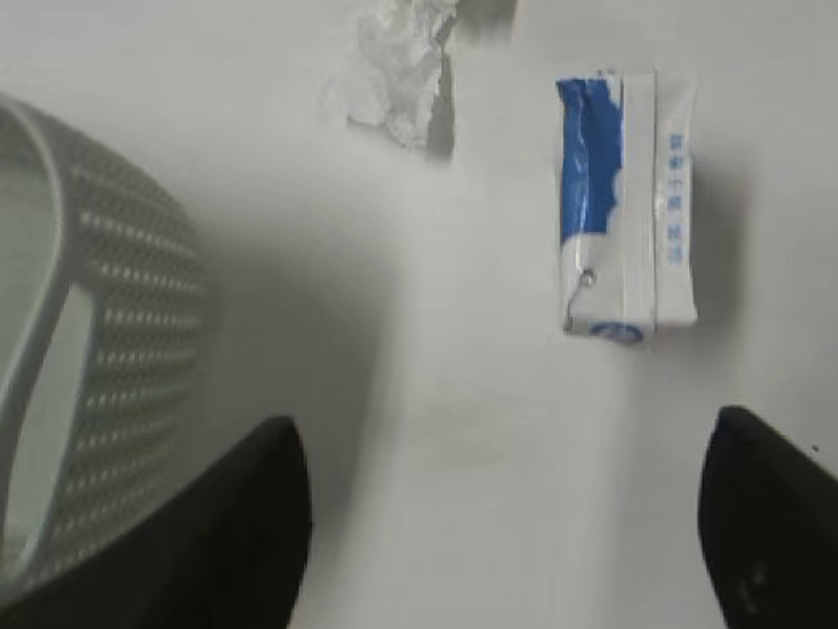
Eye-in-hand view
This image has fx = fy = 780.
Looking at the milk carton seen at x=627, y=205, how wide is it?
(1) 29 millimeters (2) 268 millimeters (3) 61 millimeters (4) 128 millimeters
(1) 29 millimeters
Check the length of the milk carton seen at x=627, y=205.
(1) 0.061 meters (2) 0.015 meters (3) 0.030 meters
(1) 0.061 meters
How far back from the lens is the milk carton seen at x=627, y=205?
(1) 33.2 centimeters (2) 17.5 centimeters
(2) 17.5 centimeters
